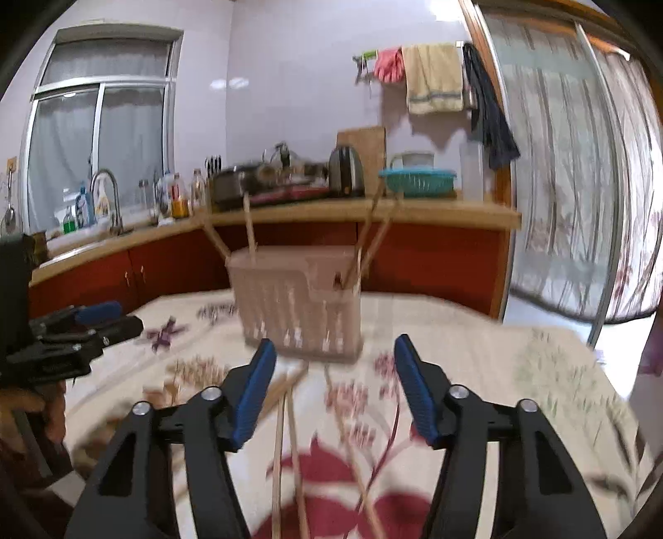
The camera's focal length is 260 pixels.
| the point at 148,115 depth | 113.1 cm |
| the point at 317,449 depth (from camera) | 20.7 cm |
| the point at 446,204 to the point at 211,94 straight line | 182.8 cm |
